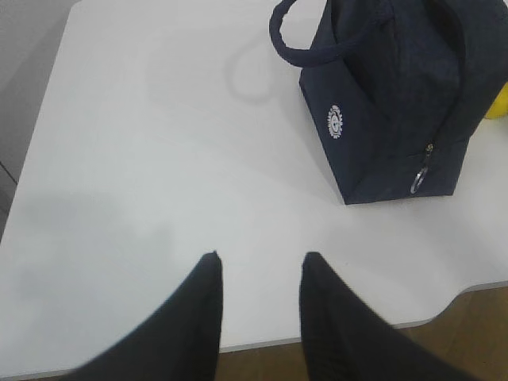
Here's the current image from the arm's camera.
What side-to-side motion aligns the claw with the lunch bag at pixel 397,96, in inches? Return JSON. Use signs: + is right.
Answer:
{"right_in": 4.5}
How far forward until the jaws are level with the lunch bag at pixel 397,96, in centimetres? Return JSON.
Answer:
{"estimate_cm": 22.6}
